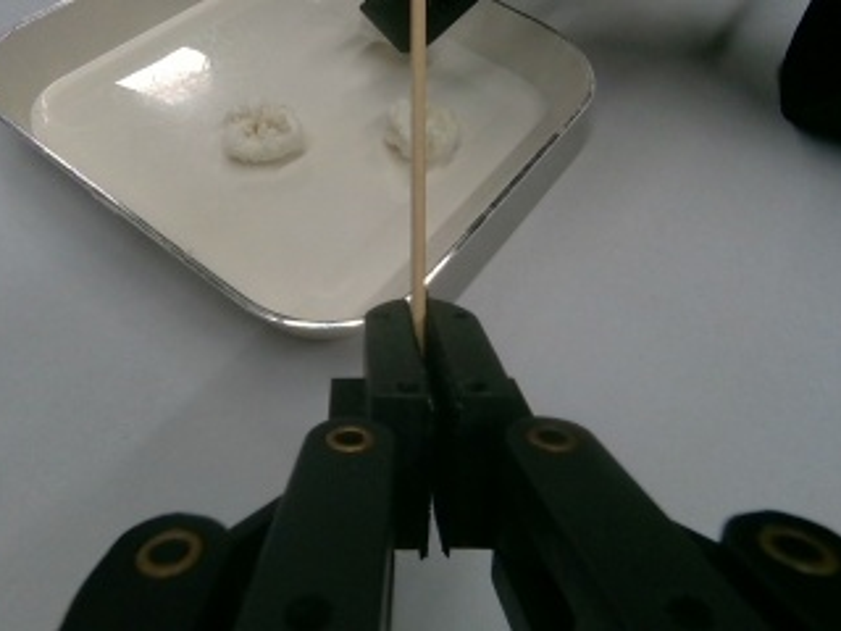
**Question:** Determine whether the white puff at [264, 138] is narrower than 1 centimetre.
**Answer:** no

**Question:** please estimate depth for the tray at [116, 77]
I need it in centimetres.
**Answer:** Somewhere near 19.0 centimetres.

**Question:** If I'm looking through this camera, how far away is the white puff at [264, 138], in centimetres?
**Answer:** 16.8 centimetres or so.

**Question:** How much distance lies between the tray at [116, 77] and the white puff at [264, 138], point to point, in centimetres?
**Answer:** Close to 6.3 centimetres.

